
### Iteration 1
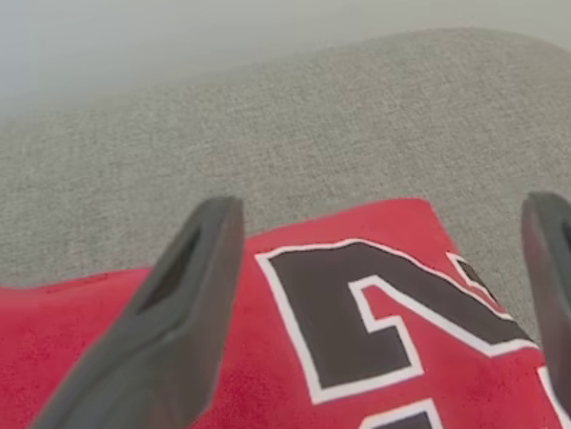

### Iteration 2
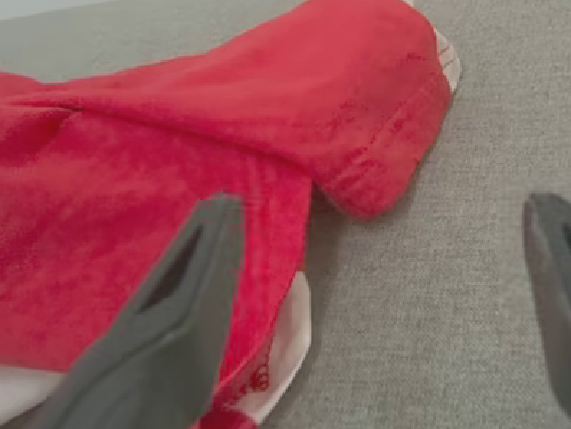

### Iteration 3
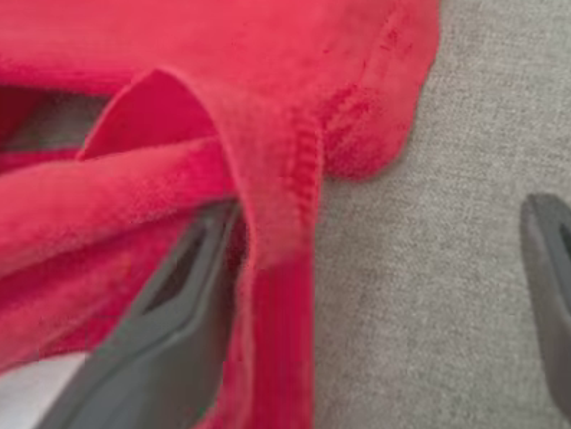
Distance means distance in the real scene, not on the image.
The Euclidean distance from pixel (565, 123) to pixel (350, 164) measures 5 cm.
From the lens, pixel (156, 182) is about 12 cm away.
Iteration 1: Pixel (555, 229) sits 9 cm from the camera.
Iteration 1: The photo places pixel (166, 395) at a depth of 8 cm.
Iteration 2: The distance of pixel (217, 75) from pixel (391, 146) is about 6 cm.
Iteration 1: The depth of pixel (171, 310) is 9 cm.
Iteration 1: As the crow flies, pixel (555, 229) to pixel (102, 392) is 6 cm.
